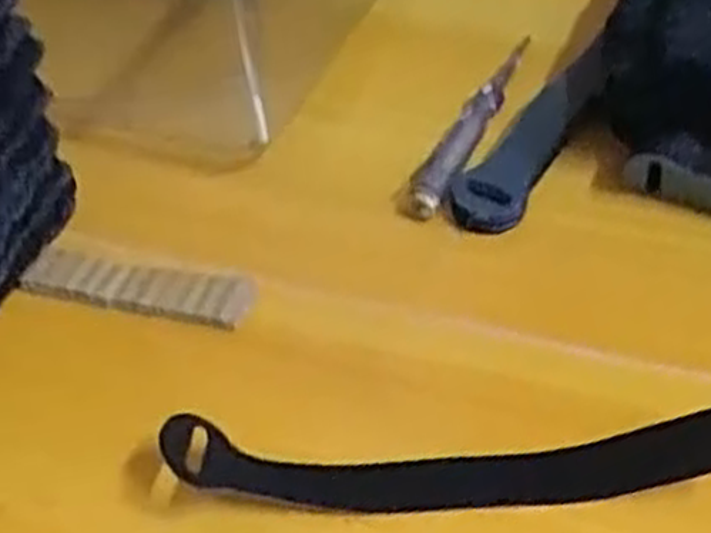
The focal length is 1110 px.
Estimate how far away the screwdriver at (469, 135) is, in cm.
46.7
